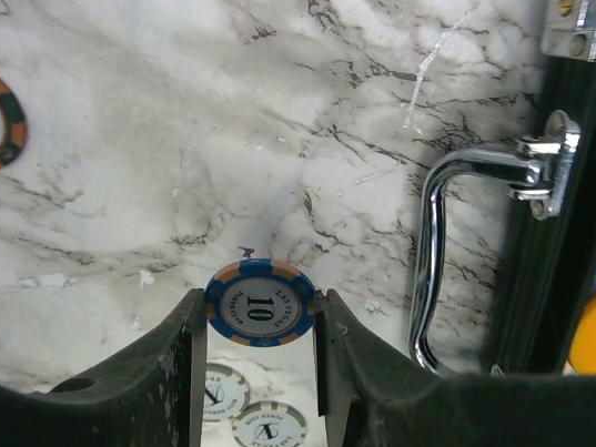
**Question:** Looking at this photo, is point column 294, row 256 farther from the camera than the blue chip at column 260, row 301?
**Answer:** Yes

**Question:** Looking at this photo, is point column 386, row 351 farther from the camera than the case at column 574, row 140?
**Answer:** No

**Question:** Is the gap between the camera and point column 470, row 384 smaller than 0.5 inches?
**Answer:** No

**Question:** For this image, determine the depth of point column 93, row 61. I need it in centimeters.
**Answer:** 14.9 centimeters

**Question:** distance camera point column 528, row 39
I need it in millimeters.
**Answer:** 150 millimeters

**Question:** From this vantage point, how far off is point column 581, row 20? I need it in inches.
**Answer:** 4.6 inches

